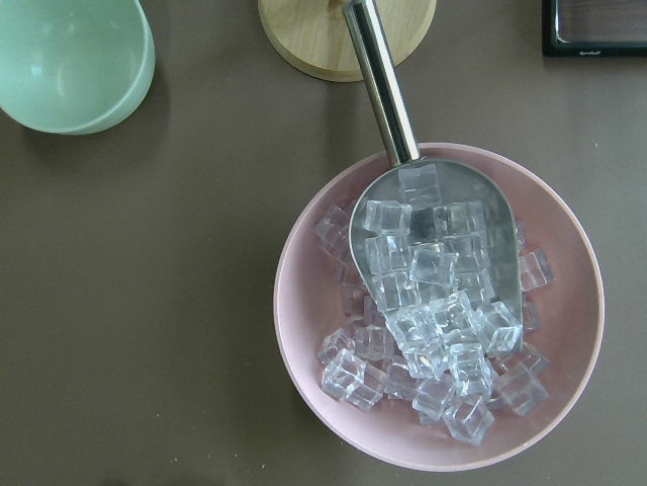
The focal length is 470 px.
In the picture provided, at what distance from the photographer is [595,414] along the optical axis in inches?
14.43

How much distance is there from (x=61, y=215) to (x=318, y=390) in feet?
0.903

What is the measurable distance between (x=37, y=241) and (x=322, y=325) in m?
0.263

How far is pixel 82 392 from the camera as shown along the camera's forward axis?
39.6 centimetres

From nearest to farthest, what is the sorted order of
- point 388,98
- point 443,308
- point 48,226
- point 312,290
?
point 388,98
point 443,308
point 312,290
point 48,226

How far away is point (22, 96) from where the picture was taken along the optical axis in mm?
377

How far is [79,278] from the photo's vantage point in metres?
0.402

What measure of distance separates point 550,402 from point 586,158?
0.666 feet

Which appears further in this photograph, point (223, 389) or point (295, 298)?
point (223, 389)

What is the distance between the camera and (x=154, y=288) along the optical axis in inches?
15.64

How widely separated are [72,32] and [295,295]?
0.995 feet

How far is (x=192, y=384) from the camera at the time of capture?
39.0cm

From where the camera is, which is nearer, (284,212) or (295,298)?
(295,298)

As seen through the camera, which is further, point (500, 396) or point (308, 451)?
point (308, 451)

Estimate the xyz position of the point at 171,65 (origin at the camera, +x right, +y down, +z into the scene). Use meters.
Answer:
(-0.134, -0.154, 0.408)

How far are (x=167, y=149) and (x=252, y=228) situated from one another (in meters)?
0.102

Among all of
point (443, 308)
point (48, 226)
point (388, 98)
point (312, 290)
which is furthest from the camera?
point (48, 226)

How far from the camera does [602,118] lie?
379 mm

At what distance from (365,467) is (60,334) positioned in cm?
28.0

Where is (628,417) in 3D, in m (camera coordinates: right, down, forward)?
(0.238, 0.138, 0.365)

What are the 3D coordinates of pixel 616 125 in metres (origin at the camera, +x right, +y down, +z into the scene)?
(0.236, -0.094, 0.378)

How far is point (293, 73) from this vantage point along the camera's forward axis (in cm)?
40.0

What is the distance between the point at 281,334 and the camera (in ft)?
0.948
